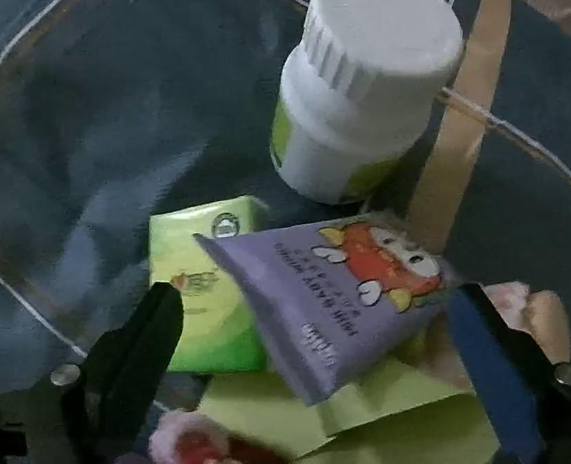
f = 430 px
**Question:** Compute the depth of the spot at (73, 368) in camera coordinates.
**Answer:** About 7.8 cm

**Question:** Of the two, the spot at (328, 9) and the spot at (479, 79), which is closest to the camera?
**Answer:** The spot at (328, 9)

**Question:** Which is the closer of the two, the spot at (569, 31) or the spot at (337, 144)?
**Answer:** The spot at (337, 144)

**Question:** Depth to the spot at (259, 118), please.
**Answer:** About 19.7 cm

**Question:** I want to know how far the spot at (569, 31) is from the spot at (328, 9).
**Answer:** About 35.9 cm

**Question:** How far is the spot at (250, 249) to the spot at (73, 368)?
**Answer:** About 6.9 cm

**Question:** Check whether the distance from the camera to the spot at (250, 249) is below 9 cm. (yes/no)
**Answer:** No

